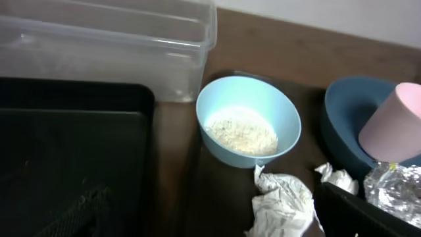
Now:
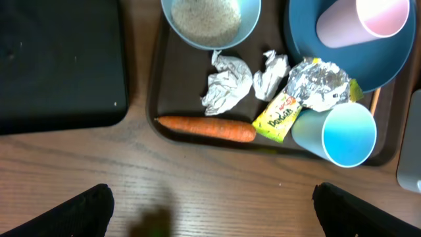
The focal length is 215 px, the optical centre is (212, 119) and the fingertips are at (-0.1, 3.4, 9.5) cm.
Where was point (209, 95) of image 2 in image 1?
[258, 225]
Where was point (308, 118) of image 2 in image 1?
out of view
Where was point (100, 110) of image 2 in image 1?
out of view
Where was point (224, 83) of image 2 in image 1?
[276, 207]
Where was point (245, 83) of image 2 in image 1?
[306, 205]
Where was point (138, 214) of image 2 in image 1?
out of view
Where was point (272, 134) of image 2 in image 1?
out of view
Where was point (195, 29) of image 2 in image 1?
[231, 144]
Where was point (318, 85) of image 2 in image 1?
[409, 202]
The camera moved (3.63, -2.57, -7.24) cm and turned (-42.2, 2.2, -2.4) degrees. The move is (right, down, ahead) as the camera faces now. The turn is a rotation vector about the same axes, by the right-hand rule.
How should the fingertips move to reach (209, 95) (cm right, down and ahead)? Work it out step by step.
Same point in image 1: (258, 225)
Lens distortion: small
With the camera's turn undone = (258, 225) rotated by (42.2, -2.2, 2.4) degrees = (245, 59)
Disparity in x = 245 − 209 = 36 px
Pixels from centre = 245 − 212 = 33 px
Depth = (focal length × move right − pixels from centre × move ahead) ÷ disparity = (215 × 3.63 − 33 × (-7.24)) ÷ 36 = (780.45 − (-238.92)) ÷ 36 = 1019.37 ÷ 36 = 28.3 cm
Right of the camera = (x − centre x) × depth ÷ focal length = (209 − 212) × 28.3 ÷ 215 = -0.4 cm
Down from the camera = (y − centre y) × depth ÷ focal length = (95 − 119) × 28.3 ÷ 215 = -3.2 cm
From the fingertips = (right, down, depth) − fingertips = (-0.4, -3.2, 28.3) − (-0.1, 3.4, 9.5) = (-0.3, -6.6, 18.8) cm
Between the fingers? no
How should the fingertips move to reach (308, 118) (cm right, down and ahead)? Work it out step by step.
Same point in image 1: out of view, so can't triangulate
Depth ≈ 29.3 cm
Right of the camera = (x − centre x) × depth ÷ focal length = (308 − 212) × 29.3 ÷ 215 = 13.1 cm
Down from the camera = (y − centre y) × depth ÷ focal length = (118 − 119) × 29.3 ÷ 215 = -0.1 cm
From the fingertips = (right, down, depth) − fingertips = (13.1, -0.1, 29.3) − (-0.1, 3.4, 9.5) = (13.2, -3.5, 19.8) cm
Between the fingers? no
